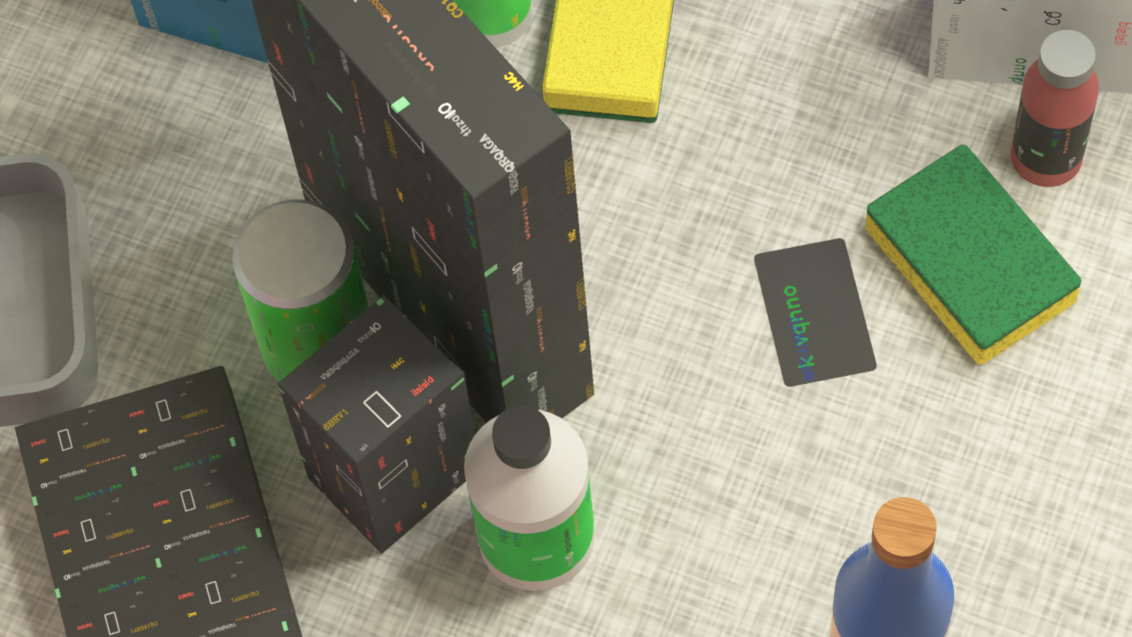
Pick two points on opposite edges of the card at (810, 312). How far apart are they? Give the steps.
Physical size: about 5.4 cm
Opposite edges: (769, 323), (859, 301)
Apparent size = sqrt((859 - 769)^2 + (323 - 301)^2) = 93 px
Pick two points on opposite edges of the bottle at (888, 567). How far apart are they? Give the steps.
Physical size: about 5.1 cm
Opposite edges: (842, 567), (944, 567)
Apparent size = 944 - 842 = 102 px
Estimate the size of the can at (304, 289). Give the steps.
Physical size: about 8.3 cm
Opposite edges: (275, 202), (323, 344)
Apparent size = sqrt((323 - 275)^2 + (344 - 202)^2) = 150 px
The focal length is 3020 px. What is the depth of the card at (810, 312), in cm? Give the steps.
Depth = focal length * physical size / apparent size = 3020 * 5.4 / 93 = 175.4 cm
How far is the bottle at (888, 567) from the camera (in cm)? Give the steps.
Depth = focal length * physical size / apparent size = 3020 * 5.1 / 102 = 151.0 cm
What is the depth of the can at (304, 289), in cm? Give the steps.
Depth = focal length * physical size / apparent size = 3020 * 8.3 / 150 = 167.1 cm
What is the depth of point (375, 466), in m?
1.585
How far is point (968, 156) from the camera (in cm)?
174.2
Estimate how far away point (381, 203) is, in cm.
159.3
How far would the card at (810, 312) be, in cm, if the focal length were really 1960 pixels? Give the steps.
Depth = focal length * physical size / apparent size = 1960 * 5.4 / 93 = 113.8 cm
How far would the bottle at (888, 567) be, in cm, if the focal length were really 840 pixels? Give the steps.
Depth = focal length * physical size / apparent size = 840 * 5.1 / 102 = 42.0 cm
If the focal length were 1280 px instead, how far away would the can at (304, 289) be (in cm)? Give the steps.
Depth = focal length * physical size / apparent size = 1280 * 8.3 / 150 = 70.8 cm
